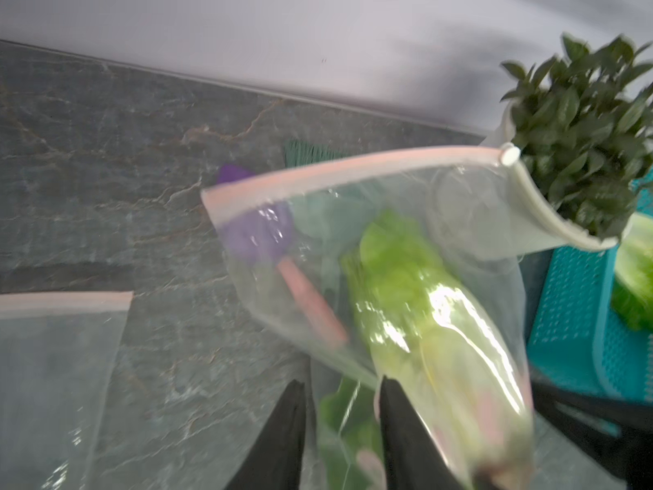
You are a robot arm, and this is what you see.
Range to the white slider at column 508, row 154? Roughly 22.8 cm.
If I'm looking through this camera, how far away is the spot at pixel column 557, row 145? Roughly 22.6 cm.
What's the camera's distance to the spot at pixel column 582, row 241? Roughly 23.8 cm.
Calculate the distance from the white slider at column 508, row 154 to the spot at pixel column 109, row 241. Roughly 36.5 cm.
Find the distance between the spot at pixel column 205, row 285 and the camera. Roughly 27.6 cm.
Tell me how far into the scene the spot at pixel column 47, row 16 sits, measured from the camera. Roughly 28.5 cm.
